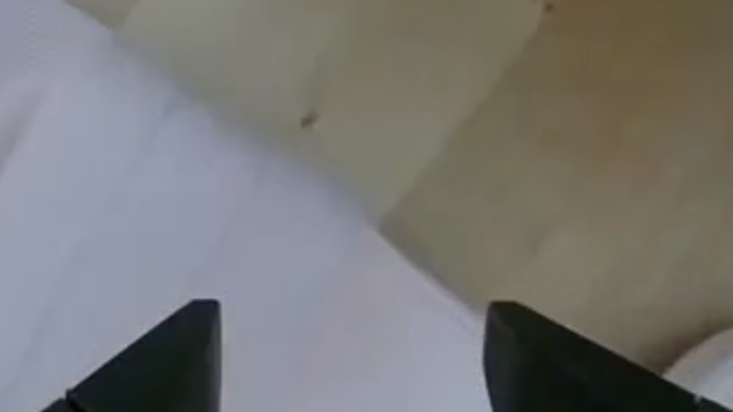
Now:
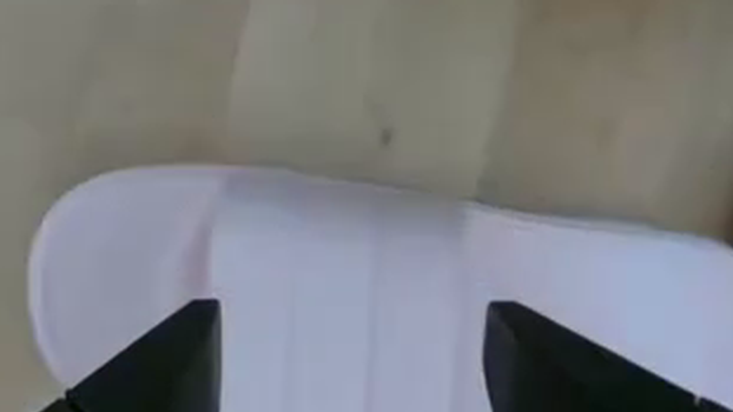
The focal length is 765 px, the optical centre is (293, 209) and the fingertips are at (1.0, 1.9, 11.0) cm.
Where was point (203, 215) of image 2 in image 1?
[50, 79]
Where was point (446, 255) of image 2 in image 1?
[330, 266]
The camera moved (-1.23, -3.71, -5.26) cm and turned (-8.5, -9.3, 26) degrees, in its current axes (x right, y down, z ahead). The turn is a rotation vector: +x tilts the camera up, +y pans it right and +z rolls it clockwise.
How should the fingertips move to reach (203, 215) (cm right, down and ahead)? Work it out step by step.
In image 1: (50, 79)
Lens distortion: small
Corrected for the turn = (50, 79) rotated by (8.5, 9.3, -26) degrees = (117, 63)
Parallax in y = 63 − 215 = -152 px
Pixels from centre = 63 − 209 = -146 px
Depth = (focal length × move down − pixels from centre × move ahead) ÷ parallax = (765 × (-3.71) − (-146) × (-5.26)) ÷ (-152) = (-2838.15 − 767.96) ÷ (-152) = -3606.11 ÷ (-152) = 23.7 cm
Right of the camera = (x − centre x) × depth ÷ focal length = (203 − 293) × 23.7 ÷ 765 = -2.8 cm
Down from the camera = (y − centre y) × depth ÷ focal length = (215 − 209) × 23.7 ÷ 765 = 0.2 cm
From the fingertips = (right, down, depth) − fingertips = (-2.8, 0.2, 23.7) − (1.0, 1.9, 11.0) = (-3.8, -1.7, 12.7) cm
Would closing now pinch that exact spot? no
